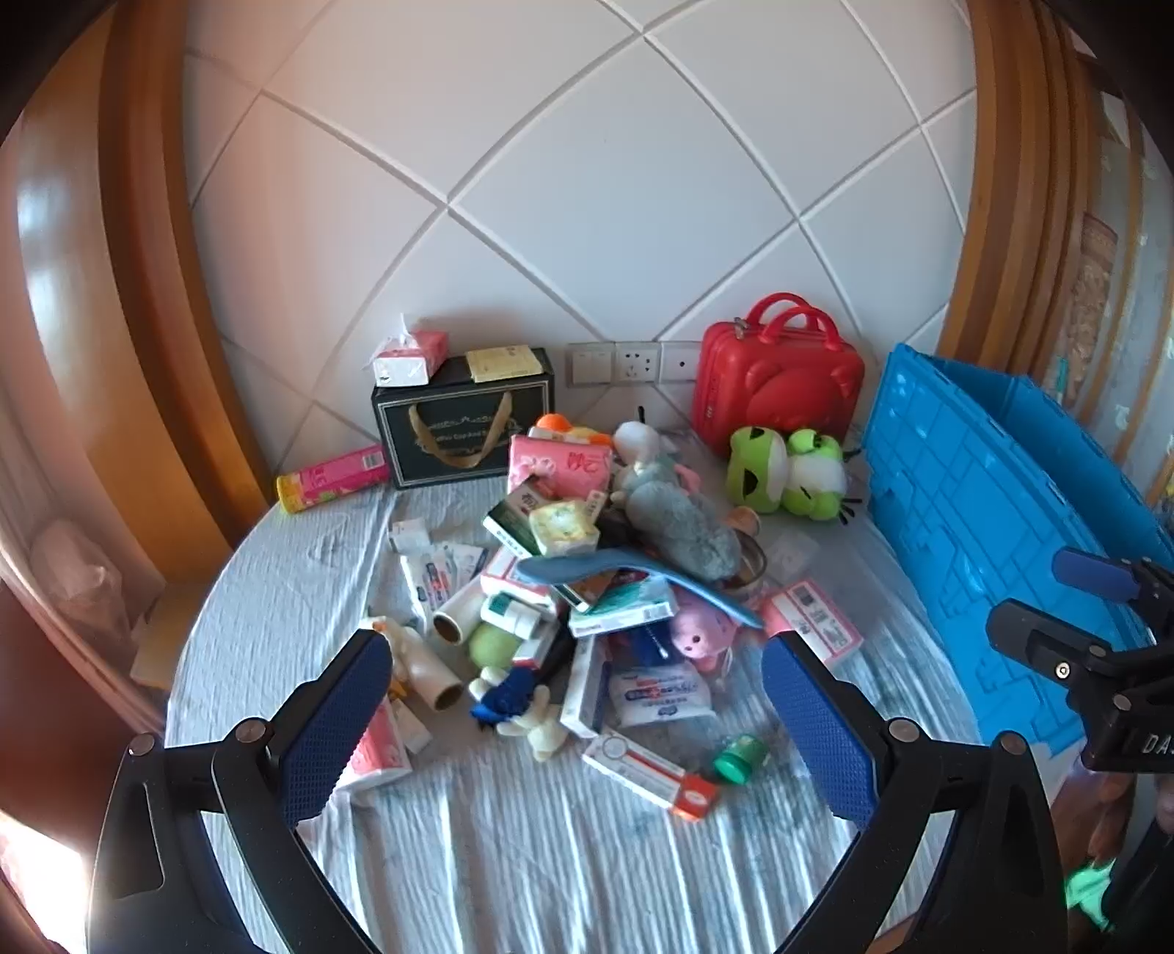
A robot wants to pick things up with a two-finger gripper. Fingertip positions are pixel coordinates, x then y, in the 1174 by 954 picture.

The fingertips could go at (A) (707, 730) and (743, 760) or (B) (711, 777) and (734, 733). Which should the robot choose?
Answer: B

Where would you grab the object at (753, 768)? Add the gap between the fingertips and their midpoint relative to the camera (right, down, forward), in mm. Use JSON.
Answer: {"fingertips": [[718, 749], [755, 776]], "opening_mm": 53, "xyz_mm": [164, 273, 400]}

